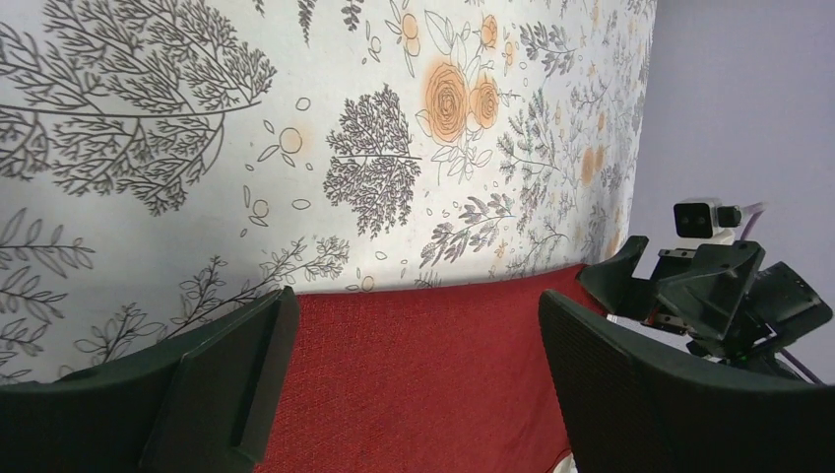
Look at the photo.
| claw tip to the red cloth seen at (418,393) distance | 10 cm. |
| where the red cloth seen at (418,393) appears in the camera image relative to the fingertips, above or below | Below. |
